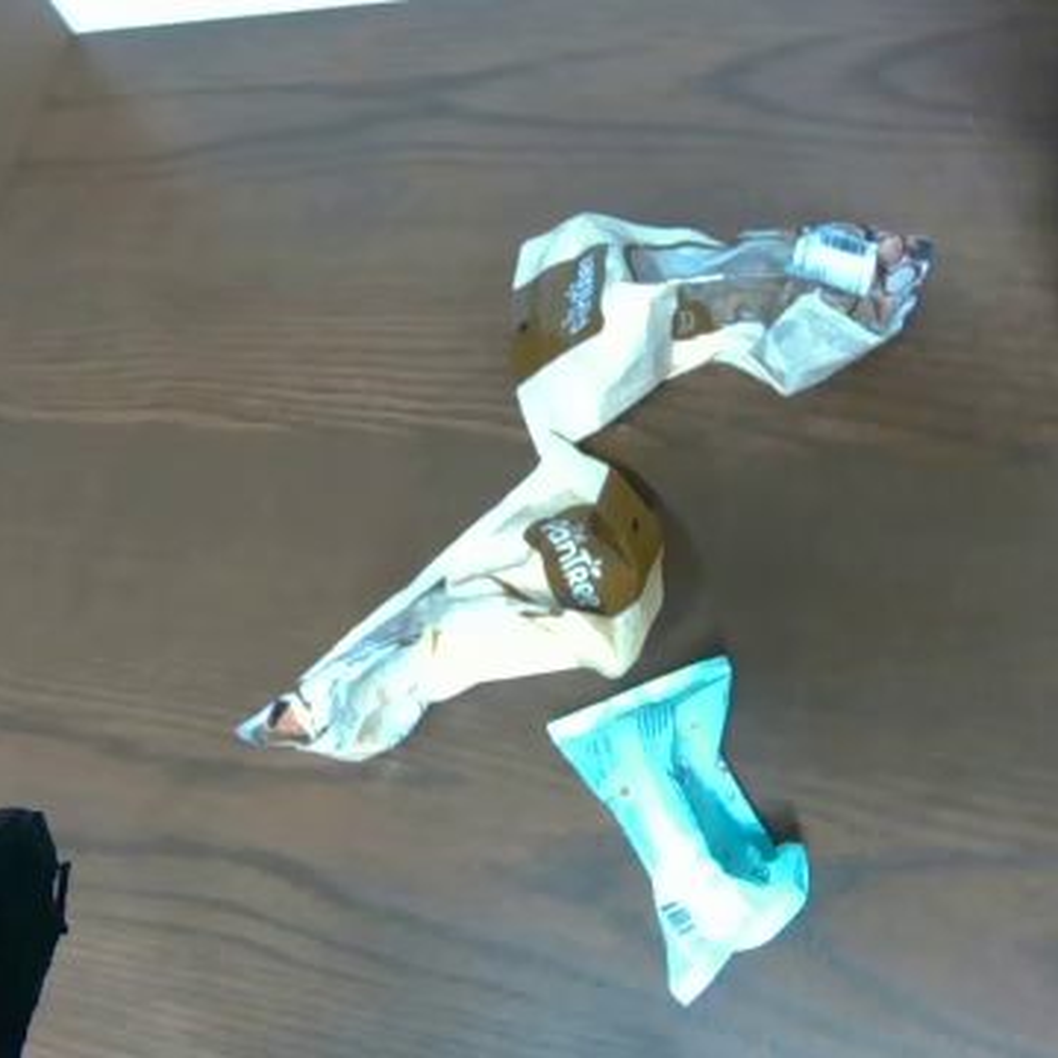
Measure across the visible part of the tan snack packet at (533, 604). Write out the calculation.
True size ~ 17.3 cm
Edges: (369, 757), (641, 506)
Size in the image = sqrt((641 - 369)**2 + (757 - 506)**2) = 370 px
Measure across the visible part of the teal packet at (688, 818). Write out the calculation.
True size ~ 11.4 cm
Edges: (635, 687), (742, 951)
Size in the image = sqrt((742 - 635)**2 + (951 - 687)**2) = 285 px
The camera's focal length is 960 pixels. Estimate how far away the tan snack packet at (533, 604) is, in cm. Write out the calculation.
Distance from the camera = focal length * true size / size in the image = 960 * 17.3 / 370 = 44.9 cm
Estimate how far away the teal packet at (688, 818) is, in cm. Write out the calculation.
Distance from the camera = focal length * true size / size in the image = 960 * 11.4 / 285 = 38.4 cm
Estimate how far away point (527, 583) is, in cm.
44.0
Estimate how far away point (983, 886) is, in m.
0.388
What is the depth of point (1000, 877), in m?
0.388
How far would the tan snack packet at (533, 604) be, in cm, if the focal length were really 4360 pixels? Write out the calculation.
Distance from the camera = focal length * true size / size in the image = 4360 * 17.3 / 370 = 203.9 cm
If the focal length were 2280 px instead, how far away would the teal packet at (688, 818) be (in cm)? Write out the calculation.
Distance from the camera = focal length * true size / size in the image = 2280 * 11.4 / 285 = 91.2 cm
